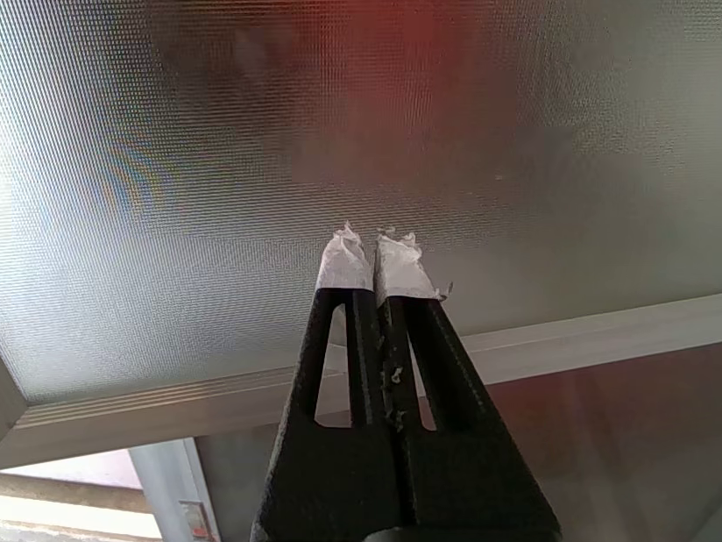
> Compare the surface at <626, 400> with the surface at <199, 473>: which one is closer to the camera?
Should be the surface at <626, 400>.
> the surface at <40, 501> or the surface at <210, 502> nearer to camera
The surface at <210, 502> is nearer.
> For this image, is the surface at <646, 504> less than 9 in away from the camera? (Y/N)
N
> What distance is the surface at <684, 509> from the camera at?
Depth: 20.7 in.
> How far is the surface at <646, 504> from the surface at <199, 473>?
About 16.5 in.
